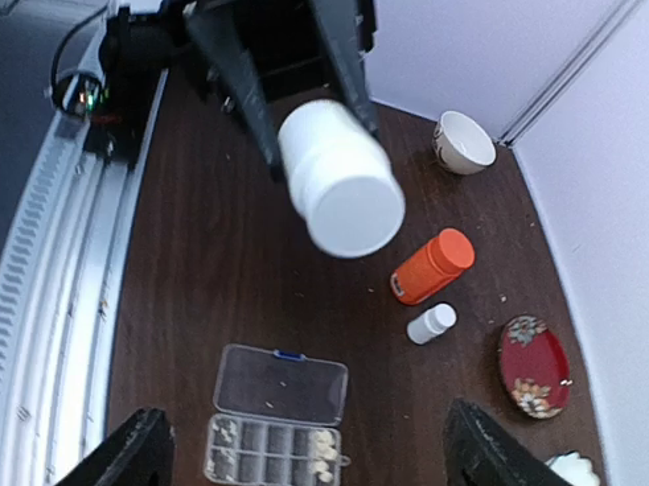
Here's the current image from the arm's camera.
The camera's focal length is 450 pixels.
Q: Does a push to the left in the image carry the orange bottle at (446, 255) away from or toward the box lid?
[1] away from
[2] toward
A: [2]
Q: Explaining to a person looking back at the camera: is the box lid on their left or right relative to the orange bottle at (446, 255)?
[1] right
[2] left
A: [1]
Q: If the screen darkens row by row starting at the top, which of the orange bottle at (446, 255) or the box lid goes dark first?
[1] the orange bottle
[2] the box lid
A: [1]
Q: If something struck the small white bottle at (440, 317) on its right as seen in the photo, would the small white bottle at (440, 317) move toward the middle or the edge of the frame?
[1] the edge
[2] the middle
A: [2]
